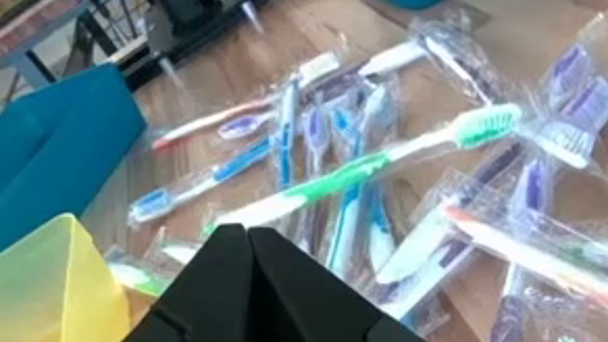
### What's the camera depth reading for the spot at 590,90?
~36.6 centimetres.

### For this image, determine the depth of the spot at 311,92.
~52.2 centimetres.

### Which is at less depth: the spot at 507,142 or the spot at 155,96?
The spot at 507,142.

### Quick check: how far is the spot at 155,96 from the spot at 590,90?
~47.3 centimetres.

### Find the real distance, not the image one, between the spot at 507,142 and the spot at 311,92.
~19.4 centimetres.

